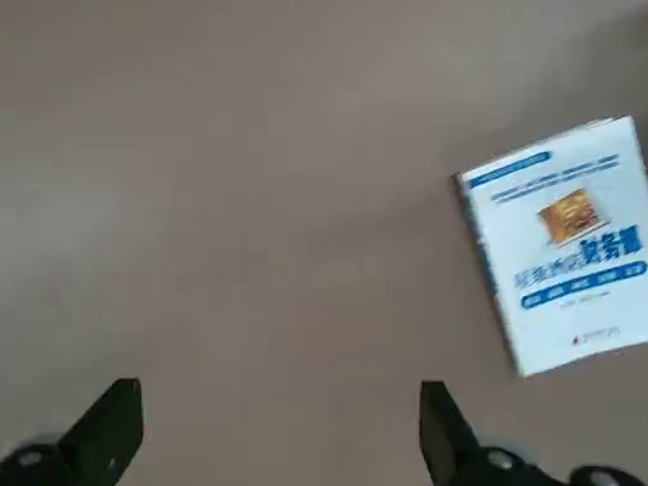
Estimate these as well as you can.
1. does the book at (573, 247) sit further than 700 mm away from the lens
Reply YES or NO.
NO
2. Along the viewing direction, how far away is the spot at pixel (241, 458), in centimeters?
approx. 51.5 cm
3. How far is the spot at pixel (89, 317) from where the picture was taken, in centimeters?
approx. 47.0 cm
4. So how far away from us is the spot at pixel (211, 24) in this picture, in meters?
approx. 0.447 m
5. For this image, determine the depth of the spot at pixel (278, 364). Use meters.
approx. 0.505 m
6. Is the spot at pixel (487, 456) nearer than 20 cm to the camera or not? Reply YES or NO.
YES
